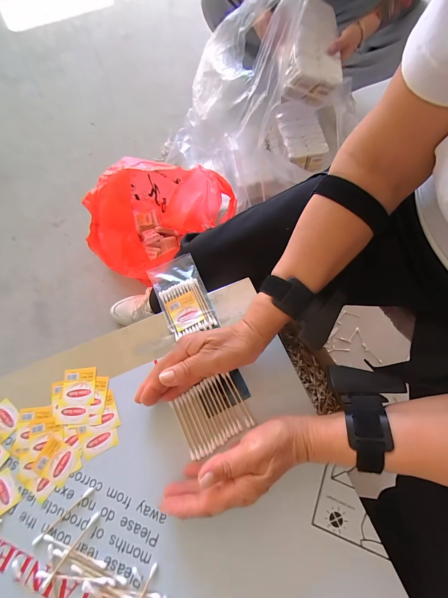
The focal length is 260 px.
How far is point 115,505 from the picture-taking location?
29.1cm

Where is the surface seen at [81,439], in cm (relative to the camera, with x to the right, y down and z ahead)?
(-16.7, 16.5, 30.9)

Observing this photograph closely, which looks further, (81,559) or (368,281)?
(368,281)

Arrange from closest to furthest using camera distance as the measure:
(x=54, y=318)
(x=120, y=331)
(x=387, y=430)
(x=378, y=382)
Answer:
(x=387, y=430) < (x=378, y=382) < (x=120, y=331) < (x=54, y=318)

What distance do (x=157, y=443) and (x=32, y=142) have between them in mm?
1343

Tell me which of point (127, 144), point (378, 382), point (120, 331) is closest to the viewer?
point (378, 382)

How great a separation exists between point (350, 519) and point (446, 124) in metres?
0.374

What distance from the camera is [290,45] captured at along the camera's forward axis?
504 millimetres

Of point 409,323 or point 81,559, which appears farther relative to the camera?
point 409,323

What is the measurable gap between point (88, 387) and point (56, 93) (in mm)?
1498

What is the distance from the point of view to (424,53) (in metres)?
0.169

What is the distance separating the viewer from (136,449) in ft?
1.019

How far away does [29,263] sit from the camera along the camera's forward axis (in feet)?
2.933

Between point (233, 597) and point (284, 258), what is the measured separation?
35.0 cm

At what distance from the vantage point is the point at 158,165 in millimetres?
691

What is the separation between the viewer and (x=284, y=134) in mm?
733

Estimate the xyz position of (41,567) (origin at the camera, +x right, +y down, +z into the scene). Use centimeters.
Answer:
(-18.9, 27.8, 27.2)

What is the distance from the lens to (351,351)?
0.782m

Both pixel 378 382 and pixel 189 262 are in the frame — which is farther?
pixel 189 262

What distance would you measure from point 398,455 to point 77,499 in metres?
0.331

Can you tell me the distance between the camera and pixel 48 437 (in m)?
0.310

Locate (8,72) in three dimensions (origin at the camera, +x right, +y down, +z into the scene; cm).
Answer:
(-94.9, -99.5, 116.0)

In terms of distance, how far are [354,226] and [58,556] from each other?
45.2cm
